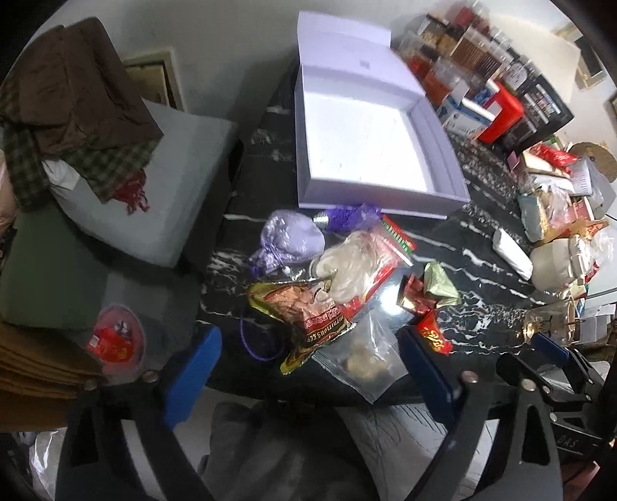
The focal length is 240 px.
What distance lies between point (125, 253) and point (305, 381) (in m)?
0.576

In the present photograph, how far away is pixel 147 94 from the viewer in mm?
564

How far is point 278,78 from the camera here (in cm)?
58.6

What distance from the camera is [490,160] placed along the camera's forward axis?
0.395m

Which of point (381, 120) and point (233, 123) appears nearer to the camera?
point (381, 120)

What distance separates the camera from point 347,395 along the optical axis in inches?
8.92

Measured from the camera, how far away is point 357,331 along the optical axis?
0.706 ft

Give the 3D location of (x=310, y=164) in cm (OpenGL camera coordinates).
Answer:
(0.3, 9.3, -21.7)

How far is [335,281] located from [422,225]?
0.167m

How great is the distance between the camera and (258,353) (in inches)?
8.72

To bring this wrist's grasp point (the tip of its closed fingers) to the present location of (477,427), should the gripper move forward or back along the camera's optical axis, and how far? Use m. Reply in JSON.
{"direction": "back", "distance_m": 0.090}

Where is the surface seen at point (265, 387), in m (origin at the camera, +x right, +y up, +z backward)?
(-0.043, -0.129, -0.215)

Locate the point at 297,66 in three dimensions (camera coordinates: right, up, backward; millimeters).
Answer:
(-20, 371, -340)

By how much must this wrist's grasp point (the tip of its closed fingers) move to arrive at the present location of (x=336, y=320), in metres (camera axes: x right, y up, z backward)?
(0.025, -0.015, -0.063)

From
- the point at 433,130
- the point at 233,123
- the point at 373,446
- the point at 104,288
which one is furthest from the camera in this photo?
the point at 104,288

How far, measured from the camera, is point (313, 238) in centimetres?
23.2

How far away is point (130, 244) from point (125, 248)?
2.4cm

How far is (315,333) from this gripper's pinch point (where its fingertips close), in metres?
0.061

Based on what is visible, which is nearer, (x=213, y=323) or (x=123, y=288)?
(x=213, y=323)

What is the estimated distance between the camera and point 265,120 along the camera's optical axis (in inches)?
11.58

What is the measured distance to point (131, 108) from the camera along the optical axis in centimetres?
44.3

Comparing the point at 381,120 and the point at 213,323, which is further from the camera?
the point at 381,120

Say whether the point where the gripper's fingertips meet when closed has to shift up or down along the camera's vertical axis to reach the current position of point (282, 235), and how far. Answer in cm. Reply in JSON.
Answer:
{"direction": "up", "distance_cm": 5.8}

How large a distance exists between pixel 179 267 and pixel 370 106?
0.604 metres

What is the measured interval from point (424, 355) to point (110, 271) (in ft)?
3.980

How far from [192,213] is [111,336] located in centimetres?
50.6

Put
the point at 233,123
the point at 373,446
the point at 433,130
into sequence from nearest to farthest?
the point at 373,446 < the point at 433,130 < the point at 233,123
